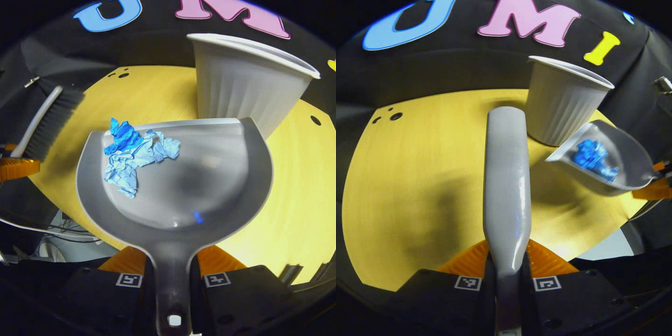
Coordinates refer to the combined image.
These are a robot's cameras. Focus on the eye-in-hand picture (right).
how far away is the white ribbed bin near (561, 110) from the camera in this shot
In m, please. Roughly 0.293 meters
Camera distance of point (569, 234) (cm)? Roughly 25.4 centimeters
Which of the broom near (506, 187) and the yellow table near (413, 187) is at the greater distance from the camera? The yellow table
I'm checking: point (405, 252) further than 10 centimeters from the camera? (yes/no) Yes
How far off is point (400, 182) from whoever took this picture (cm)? Roughly 27.8 centimeters
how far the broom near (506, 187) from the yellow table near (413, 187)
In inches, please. Roughly 10.2 inches
